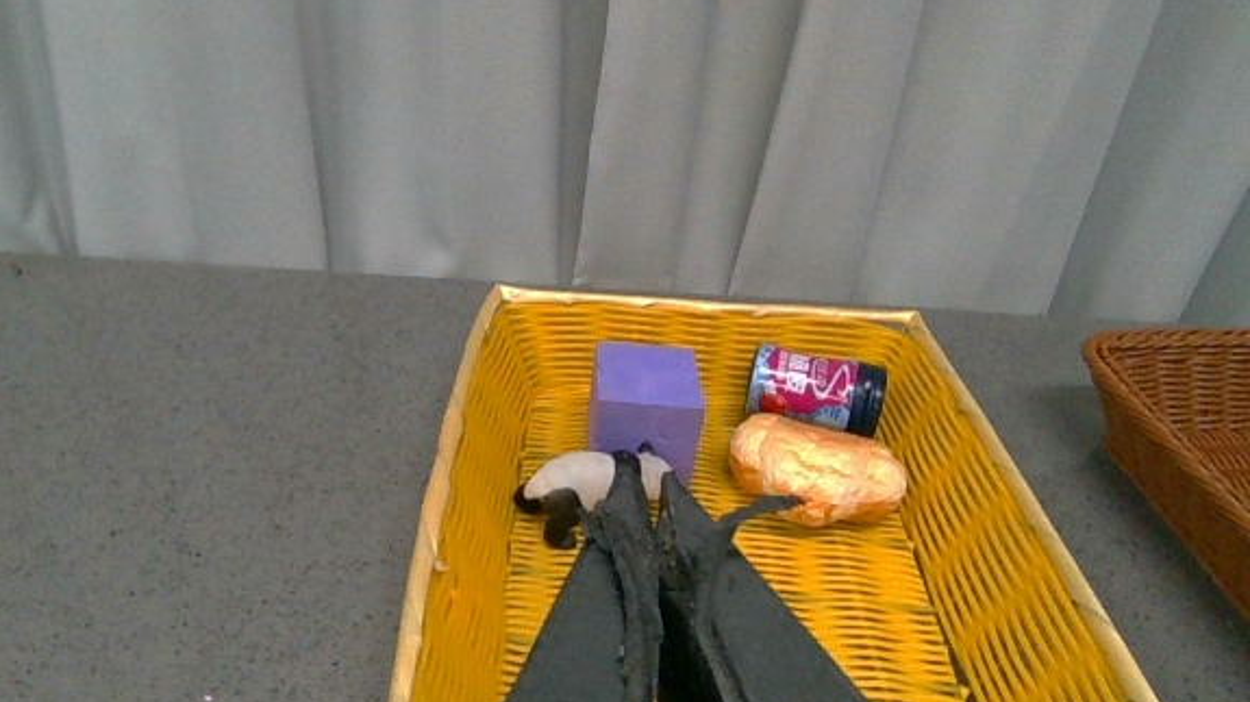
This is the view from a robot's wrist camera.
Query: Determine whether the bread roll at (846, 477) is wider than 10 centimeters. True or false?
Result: false
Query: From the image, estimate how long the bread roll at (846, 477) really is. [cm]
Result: 9.2 centimeters, roughly.
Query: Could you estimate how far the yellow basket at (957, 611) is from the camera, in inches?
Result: Roughly 16.8 inches.
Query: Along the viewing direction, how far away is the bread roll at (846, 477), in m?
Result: Close to 0.452 meters.
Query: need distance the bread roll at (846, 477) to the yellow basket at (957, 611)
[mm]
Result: Roughly 83 millimeters.
